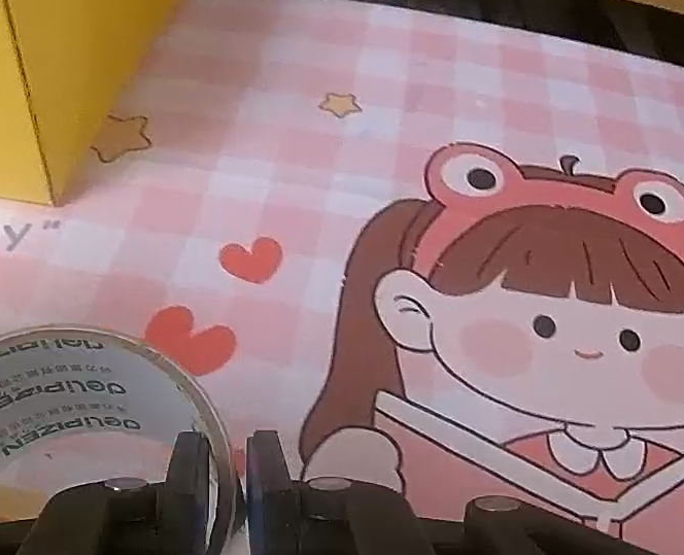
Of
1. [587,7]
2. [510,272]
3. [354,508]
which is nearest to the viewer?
[354,508]

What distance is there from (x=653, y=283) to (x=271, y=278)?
165mm

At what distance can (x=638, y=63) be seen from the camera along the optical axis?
432 mm

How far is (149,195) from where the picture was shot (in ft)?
1.069

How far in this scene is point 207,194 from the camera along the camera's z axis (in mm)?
329

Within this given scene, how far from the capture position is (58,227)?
1.014ft

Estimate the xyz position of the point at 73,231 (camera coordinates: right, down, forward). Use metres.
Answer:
(-0.112, -0.019, 0.309)

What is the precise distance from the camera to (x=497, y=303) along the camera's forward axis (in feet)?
0.993

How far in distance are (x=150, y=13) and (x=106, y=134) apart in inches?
3.26

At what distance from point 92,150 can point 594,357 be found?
23.9 cm

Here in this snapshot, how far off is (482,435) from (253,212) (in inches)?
5.29

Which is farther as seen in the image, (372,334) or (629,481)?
(372,334)

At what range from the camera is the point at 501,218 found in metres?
0.334

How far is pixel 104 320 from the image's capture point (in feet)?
0.923

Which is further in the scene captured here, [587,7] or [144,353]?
[587,7]

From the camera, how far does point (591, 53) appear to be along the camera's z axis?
0.433 meters

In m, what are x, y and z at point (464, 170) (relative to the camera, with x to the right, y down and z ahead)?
(0.057, -0.049, 0.354)

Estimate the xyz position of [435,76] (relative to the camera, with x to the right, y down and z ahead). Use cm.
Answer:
(5.2, -10.6, 40.1)

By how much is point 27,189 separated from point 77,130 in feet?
0.120

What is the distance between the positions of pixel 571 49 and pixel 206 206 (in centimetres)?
24.8

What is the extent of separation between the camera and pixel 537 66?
418mm

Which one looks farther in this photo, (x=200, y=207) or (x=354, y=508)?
(x=200, y=207)

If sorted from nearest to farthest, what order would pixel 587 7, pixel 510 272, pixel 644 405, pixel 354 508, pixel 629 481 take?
pixel 354 508 < pixel 629 481 < pixel 644 405 < pixel 510 272 < pixel 587 7
